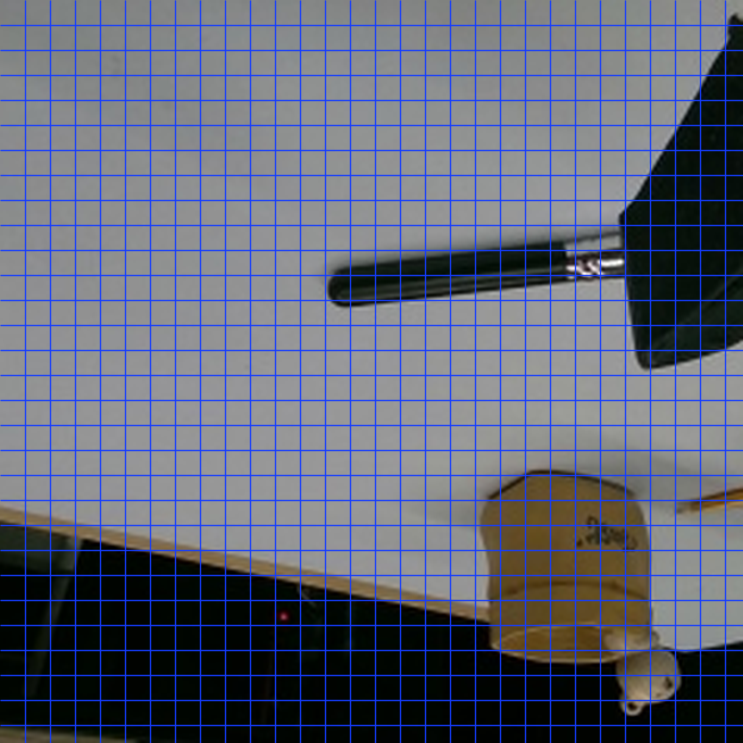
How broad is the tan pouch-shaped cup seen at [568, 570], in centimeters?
8cm
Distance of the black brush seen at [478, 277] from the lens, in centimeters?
21cm
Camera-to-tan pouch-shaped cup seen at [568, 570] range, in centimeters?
31cm
